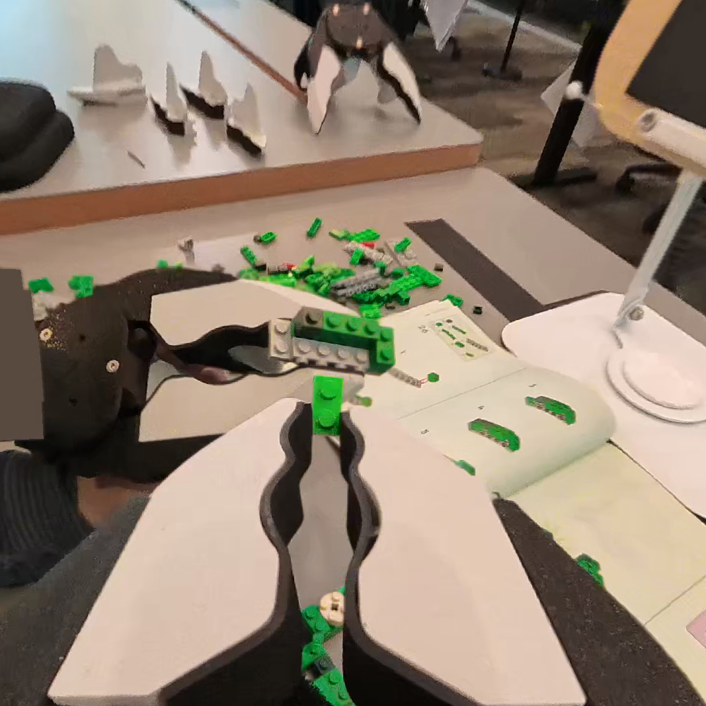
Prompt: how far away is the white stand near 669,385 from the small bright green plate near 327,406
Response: 15 in

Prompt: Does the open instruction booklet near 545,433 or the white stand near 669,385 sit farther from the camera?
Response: The white stand

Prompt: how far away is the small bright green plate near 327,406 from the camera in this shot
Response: 6 in

